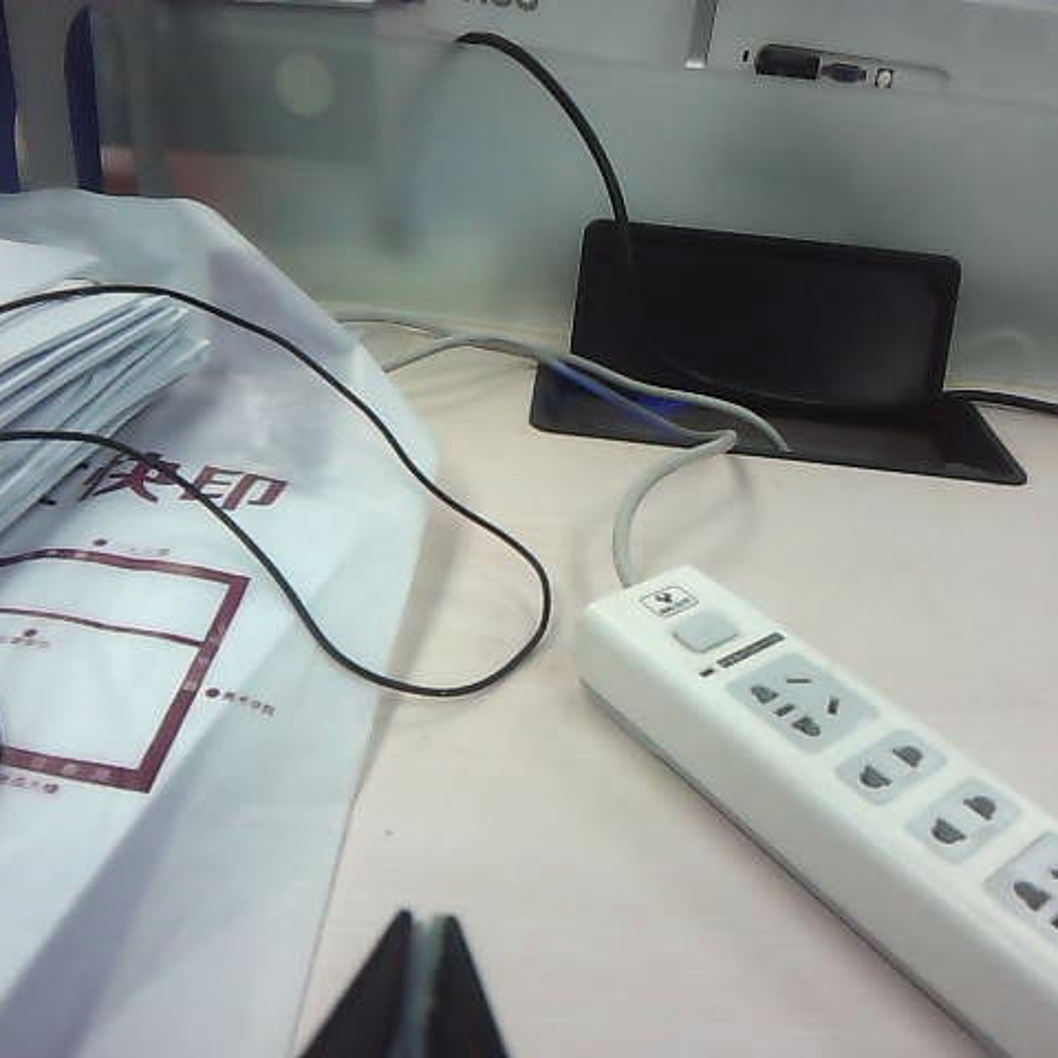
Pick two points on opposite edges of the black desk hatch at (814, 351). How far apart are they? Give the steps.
True size ~ 22.5 cm
Edge pixels: (574, 323), (946, 367)
Size in pixels = sqrt((946 - 574)**2 + (367 - 323)**2) = 375 px
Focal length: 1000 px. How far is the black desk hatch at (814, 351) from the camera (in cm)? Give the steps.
Depth = focal length * true size / size in pixels = 1000 * 22.5 / 375 = 60.0 cm
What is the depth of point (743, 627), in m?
0.332
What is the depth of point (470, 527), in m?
0.439
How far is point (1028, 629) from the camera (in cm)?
41.0
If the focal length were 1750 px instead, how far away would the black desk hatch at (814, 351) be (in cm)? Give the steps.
Depth = focal length * true size / size in pixels = 1750 * 22.5 / 375 = 105.0 cm
